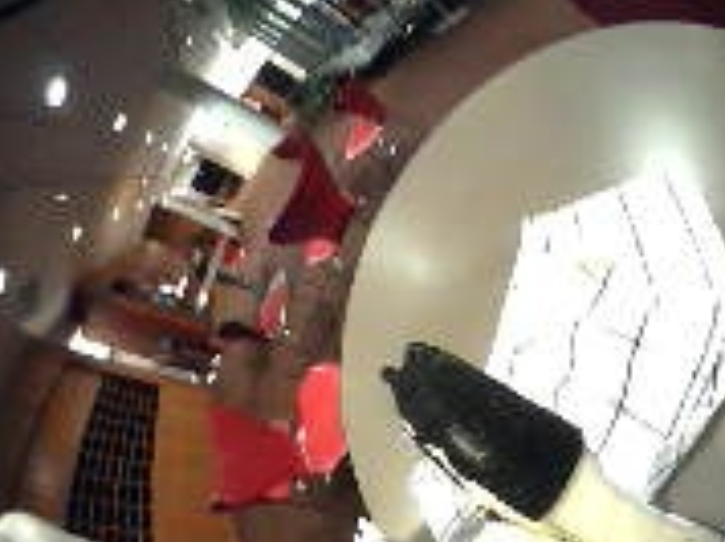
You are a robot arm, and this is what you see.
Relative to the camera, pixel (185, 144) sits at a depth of 5.192 m.
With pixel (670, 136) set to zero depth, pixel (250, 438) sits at 0.868 m.
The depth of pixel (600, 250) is 0.275 m.
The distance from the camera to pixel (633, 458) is 0.150 m.
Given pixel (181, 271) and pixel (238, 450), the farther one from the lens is pixel (181, 271).
